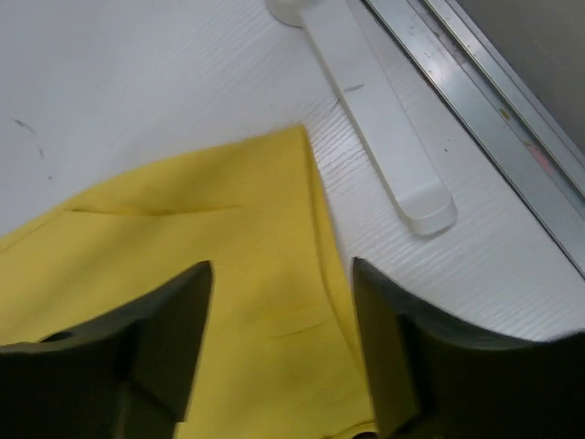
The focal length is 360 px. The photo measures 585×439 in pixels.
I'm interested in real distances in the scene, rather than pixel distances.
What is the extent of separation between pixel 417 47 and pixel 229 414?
0.270 meters

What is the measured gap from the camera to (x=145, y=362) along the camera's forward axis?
0.085 m

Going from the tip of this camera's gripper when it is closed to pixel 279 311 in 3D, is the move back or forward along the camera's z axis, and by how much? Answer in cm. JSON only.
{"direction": "forward", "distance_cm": 8.6}

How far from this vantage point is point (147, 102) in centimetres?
26.9

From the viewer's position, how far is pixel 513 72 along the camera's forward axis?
0.759 feet

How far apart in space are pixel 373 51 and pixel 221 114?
0.363ft

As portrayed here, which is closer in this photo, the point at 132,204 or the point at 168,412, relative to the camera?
the point at 168,412

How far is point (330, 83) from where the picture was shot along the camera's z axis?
0.243m

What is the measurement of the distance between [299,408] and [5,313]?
24.4cm

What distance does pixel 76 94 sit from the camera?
11.10 inches

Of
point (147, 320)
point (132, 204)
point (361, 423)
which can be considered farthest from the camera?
point (132, 204)

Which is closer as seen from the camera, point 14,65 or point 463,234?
point 463,234

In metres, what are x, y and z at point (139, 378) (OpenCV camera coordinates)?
(-0.035, 0.035, 0.081)

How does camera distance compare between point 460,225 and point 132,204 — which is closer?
point 460,225

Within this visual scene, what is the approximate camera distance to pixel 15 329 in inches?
11.09

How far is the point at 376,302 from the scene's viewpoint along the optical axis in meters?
0.109

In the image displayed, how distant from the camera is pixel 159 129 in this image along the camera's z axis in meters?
0.267

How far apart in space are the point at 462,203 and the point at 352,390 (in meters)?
0.135

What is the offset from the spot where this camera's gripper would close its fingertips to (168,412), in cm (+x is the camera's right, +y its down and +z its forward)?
(-3.0, 3.4, -5.0)

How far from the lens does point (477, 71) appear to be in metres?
0.234

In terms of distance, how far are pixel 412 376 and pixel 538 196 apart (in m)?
0.201

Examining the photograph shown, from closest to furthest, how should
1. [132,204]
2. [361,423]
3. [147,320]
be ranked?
1. [147,320]
2. [361,423]
3. [132,204]

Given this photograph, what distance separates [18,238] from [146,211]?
116mm

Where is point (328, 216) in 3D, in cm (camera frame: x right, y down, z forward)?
(2.3, -0.4, 24.1)

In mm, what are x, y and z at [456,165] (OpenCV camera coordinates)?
(103, -36, 228)

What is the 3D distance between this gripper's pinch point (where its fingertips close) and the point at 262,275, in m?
0.095

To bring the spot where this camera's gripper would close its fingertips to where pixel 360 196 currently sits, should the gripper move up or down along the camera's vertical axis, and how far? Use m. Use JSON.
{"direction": "up", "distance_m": 0.036}
